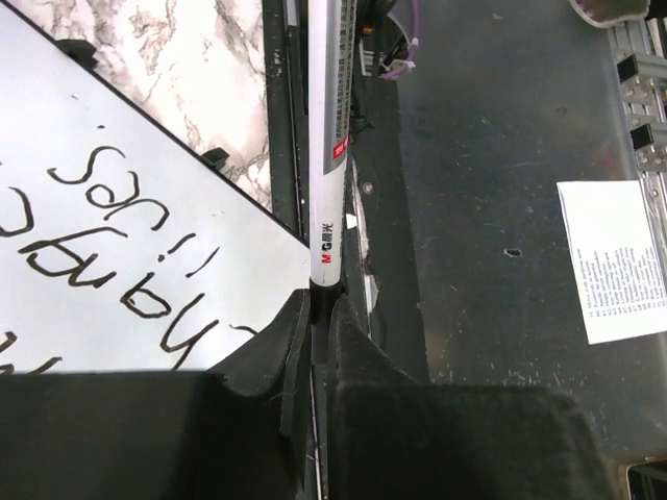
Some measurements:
Question: Less than 100 centimeters between the lens and the spot at <570, 377>?
Answer: Yes.

Question: Tell me how far into the scene the spot at <450, 78> sits, measured from the camera.
Answer: 51.4 centimeters.

Question: Does the camera see the spot at <389, 223> at a greater distance than the spot at <509, 130>?
Answer: No.

Question: camera to the spot at <501, 188> distance pls
Answer: 50.7 centimeters.

Question: What's the depth of the spot at <484, 366> in this frame?
Answer: 45.3 centimeters.

Question: distance from camera to the spot at <371, 218>?
Answer: 44.4 centimeters.

